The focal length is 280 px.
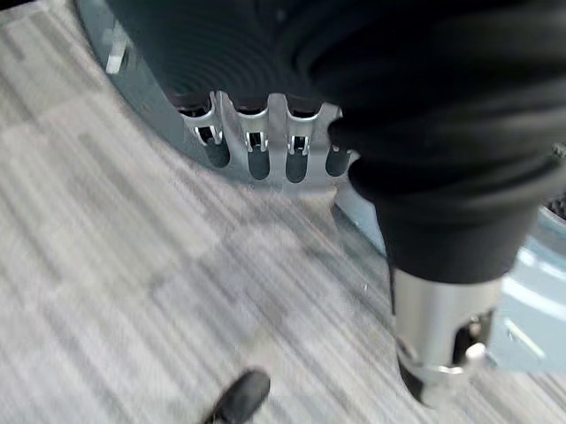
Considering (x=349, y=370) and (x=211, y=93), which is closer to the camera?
(x=211, y=93)

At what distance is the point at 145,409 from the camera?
0.508 meters

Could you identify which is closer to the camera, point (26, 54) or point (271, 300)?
point (271, 300)

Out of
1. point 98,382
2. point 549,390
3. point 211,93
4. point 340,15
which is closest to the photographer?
point 340,15

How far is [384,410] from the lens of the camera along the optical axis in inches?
21.88

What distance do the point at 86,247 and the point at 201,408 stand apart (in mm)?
398

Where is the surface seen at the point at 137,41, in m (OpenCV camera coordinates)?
(-0.033, -0.041, 0.060)

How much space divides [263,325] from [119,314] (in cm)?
28.5

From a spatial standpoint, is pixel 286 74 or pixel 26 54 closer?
pixel 286 74

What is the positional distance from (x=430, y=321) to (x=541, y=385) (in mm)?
848

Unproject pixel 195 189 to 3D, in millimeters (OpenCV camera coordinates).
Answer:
(-227, -93, 669)

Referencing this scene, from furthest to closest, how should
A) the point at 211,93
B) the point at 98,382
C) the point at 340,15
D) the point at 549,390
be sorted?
the point at 549,390
the point at 98,382
the point at 211,93
the point at 340,15

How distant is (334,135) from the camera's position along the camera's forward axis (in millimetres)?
67

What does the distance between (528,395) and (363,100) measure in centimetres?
86.0

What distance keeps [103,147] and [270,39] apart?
0.767 m

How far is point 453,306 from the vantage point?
6.6cm

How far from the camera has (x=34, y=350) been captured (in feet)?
1.687

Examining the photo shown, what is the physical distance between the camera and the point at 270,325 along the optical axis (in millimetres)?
582

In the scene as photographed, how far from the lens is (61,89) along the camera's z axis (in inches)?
27.61

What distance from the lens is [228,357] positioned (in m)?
0.551

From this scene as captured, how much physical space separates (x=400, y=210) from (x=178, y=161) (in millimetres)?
716

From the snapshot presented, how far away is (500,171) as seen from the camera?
0.166 feet

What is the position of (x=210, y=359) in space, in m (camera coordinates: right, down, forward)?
(-0.153, 0.258, 0.545)
